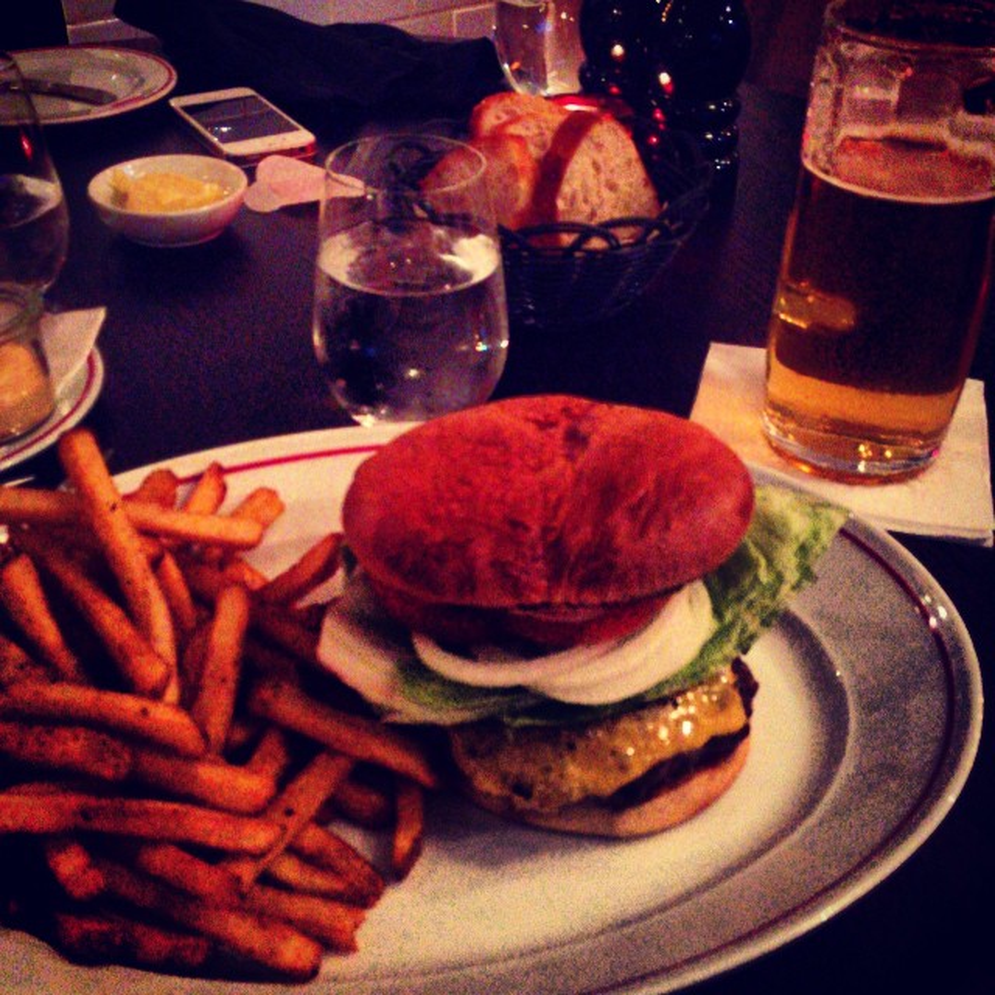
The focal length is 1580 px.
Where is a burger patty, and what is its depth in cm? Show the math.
Location: (607, 748)
Edge pixels: (464, 776), (750, 714)
Span in pixels = √((750 − 464)² + (776 − 714)²) = 293 px
True span ≈ 8.5 cm
Depth = focal length × true span ÷ span in pixels = 1580 × 8.5 ÷ 293 = 45.8 cm
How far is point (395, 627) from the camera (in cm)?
48.0
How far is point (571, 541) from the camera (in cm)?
45.0
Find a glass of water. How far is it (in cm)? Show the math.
Location: (409, 279)
Edge pixels: (403, 136), (412, 418)
Span in pixels = √((412 − 403)² + (418 − 136)²) = 282 px
True span ≈ 10.1 cm
Depth = focal length × true span ÷ span in pixels = 1580 × 10.1 ÷ 282 = 56.6 cm
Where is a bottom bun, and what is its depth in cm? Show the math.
Location: (638, 815)
Edge pixels: (476, 802), (731, 784)
Span in pixels = √((731 − 476)² + (802 − 784)²) = 256 px
True span ≈ 7.5 cm
Depth = focal length × true span ÷ span in pixels = 1580 × 7.5 ÷ 256 = 46.3 cm
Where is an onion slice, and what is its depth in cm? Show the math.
Location: (590, 661)
Edge pixels: (425, 664), (711, 633)
Span in pixels = √((711 − 425)² + (664 − 633)²) = 288 px
True span ≈ 8.3 cm
Depth = focal length × true span ÷ span in pixels = 1580 × 8.3 ÷ 288 = 45.5 cm
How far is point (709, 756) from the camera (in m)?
0.465
